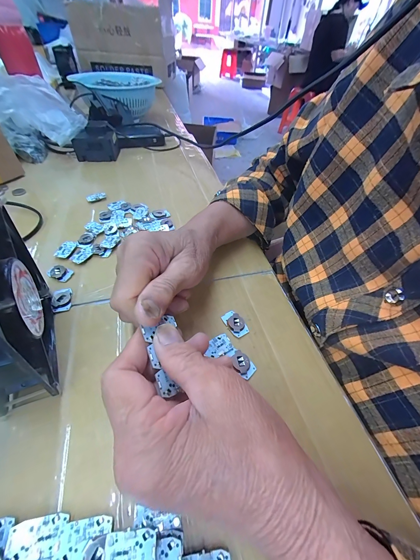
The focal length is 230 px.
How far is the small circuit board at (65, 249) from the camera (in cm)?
29.5
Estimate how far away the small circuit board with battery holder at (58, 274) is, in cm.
27.3
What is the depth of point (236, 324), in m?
0.24
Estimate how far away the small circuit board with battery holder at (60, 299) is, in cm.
24.8
